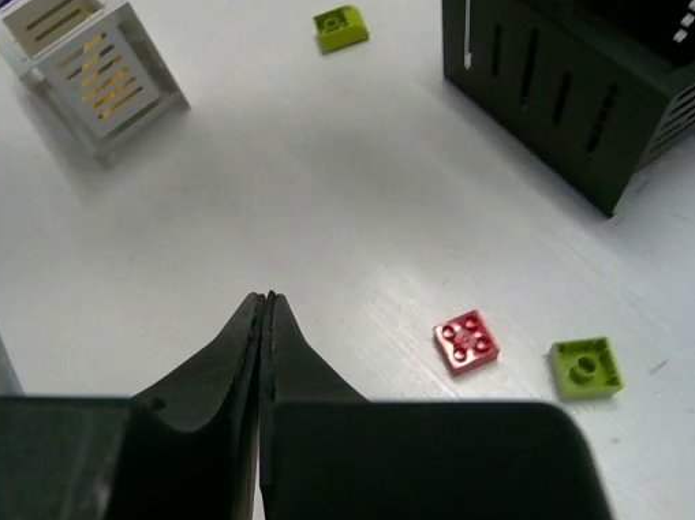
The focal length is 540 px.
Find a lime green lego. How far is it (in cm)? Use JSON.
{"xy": [342, 27], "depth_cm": 52.4}
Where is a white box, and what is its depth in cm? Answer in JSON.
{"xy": [68, 34], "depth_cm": 42.8}
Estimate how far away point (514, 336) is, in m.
0.362
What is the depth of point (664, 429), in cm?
31.6
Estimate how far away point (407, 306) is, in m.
0.390
